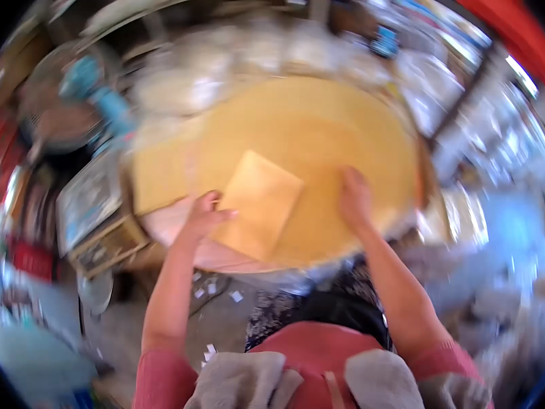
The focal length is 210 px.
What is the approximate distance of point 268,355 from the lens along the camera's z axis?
0.215 metres

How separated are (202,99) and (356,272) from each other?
64.6 centimetres

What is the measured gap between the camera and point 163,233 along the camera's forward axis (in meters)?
0.469

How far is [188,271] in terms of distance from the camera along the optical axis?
329 millimetres

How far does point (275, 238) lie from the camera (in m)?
0.427

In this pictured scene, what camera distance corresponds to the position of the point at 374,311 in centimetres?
37.5

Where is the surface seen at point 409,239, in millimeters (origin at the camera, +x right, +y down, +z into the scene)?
(481, 122, 618)

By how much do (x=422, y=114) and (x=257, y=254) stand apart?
2.062 ft

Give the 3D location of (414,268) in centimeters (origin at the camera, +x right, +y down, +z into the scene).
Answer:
(61.7, 27.7, 73.4)

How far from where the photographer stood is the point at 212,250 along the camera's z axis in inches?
17.56

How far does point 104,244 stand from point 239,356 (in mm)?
511

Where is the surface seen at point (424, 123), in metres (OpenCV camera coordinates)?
(0.450, -0.246, 0.472)

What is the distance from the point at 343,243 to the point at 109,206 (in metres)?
0.593

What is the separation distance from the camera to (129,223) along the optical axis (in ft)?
1.520

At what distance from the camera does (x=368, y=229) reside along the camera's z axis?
15.28 inches

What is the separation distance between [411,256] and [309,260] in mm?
525

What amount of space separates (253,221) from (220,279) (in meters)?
0.632

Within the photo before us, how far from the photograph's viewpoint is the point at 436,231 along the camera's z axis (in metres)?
0.548
